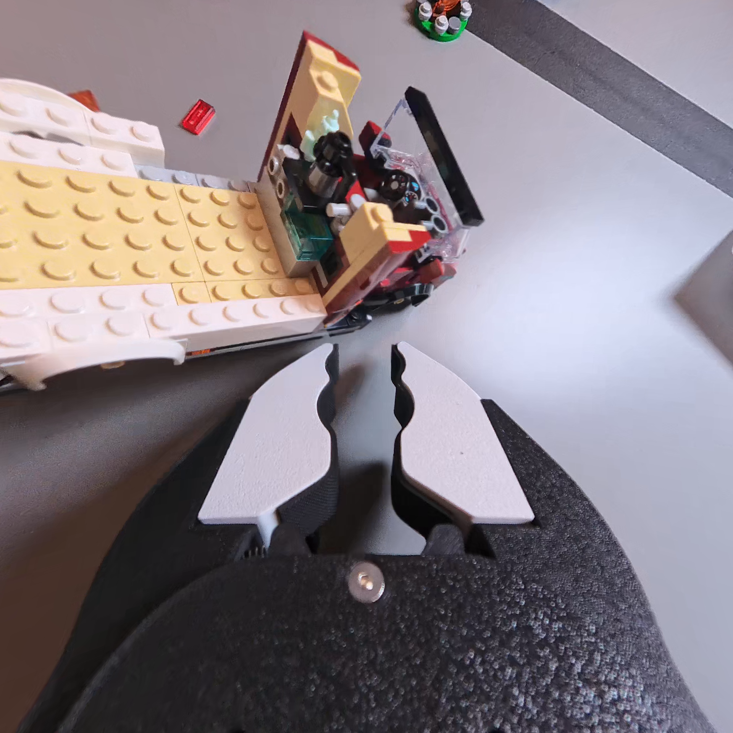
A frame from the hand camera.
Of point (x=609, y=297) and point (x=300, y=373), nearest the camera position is point (x=300, y=373).
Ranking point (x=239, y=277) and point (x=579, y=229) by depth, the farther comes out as point (x=579, y=229).
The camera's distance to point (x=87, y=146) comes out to 3.1 inches.
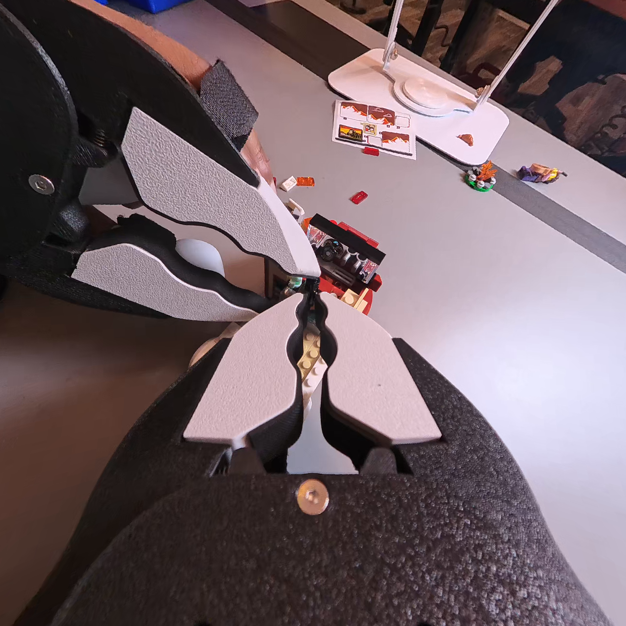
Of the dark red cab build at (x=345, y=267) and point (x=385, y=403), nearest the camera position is point (x=385, y=403).
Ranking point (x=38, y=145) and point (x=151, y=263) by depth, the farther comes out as point (x=151, y=263).
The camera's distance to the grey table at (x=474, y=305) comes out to 8.8 inches.
